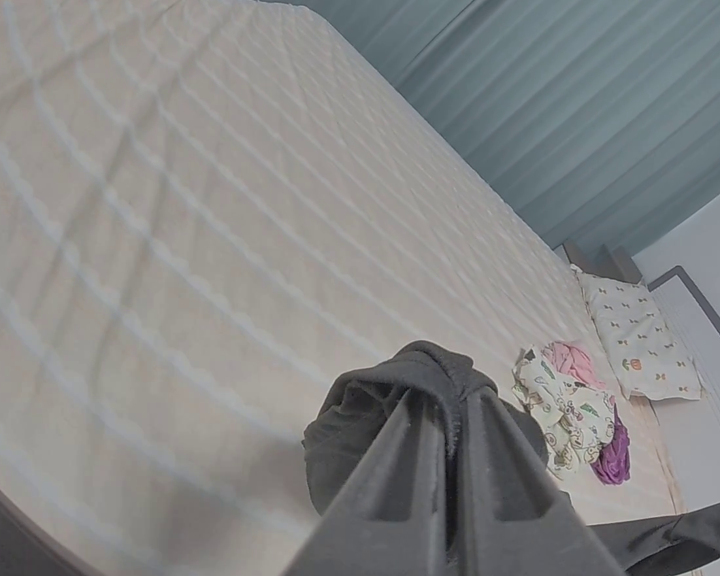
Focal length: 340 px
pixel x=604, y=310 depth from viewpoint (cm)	118.6
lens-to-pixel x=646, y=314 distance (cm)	116.7
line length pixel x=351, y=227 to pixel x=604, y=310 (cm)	120.8
